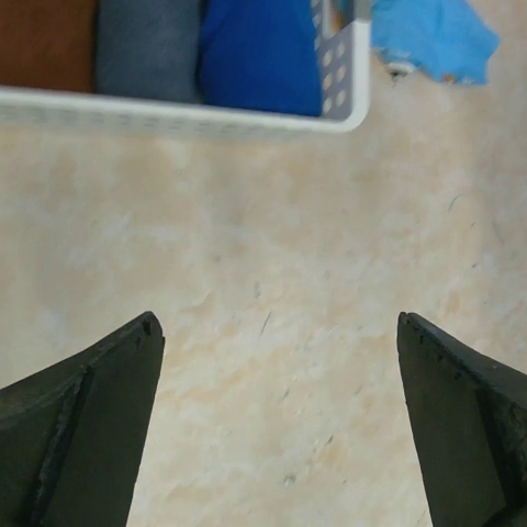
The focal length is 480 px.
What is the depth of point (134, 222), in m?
0.312
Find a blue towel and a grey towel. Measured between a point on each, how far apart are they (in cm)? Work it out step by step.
Blue towel: pixel (259, 66), depth ≈ 27.0 cm
Grey towel: pixel (146, 27), depth ≈ 25.1 cm
Gap across the image ≈ 6.1 cm
Depth gap = 27.0 − 25.1 = 1.9 cm
Straight-line distance = √(gap across the image² + depth gap²) = √(6.1² + 1.9²) = 6.4 cm
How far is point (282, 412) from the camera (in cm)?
35.1
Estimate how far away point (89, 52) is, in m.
0.246
